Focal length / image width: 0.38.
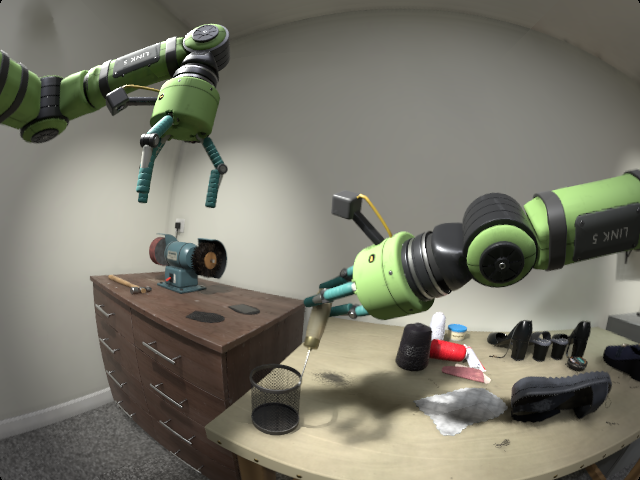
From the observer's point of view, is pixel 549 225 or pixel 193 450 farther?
pixel 193 450

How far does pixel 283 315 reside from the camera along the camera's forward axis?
808mm

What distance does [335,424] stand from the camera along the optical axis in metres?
0.328

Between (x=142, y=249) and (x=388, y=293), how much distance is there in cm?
148.8

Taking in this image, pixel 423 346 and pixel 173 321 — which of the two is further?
pixel 173 321

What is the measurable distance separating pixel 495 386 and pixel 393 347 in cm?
34.8

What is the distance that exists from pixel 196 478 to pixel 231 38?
2.667m

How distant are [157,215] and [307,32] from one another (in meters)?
1.499

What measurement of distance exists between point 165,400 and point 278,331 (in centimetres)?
51.4

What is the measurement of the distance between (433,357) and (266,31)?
204.5cm

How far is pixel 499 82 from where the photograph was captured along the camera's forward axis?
30.82 inches

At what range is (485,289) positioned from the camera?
2.669 feet

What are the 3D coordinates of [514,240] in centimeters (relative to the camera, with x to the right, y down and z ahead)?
(13.5, 0.0, 12.8)

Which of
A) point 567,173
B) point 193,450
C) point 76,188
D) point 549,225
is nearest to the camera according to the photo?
point 549,225

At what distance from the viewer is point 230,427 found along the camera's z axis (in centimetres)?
28.5

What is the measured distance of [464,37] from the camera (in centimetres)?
82.7

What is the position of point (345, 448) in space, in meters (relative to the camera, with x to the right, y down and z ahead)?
(0.039, 0.318, 0.267)

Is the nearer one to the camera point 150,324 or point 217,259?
point 150,324

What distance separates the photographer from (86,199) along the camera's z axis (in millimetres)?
785

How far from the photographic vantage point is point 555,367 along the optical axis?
1.265 feet

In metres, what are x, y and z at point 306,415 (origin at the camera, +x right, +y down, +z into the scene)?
(-0.024, 0.313, 0.349)

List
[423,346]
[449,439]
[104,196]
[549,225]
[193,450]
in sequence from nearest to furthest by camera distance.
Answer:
[549,225] < [449,439] < [423,346] < [193,450] < [104,196]

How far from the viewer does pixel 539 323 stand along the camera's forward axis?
27.97 inches
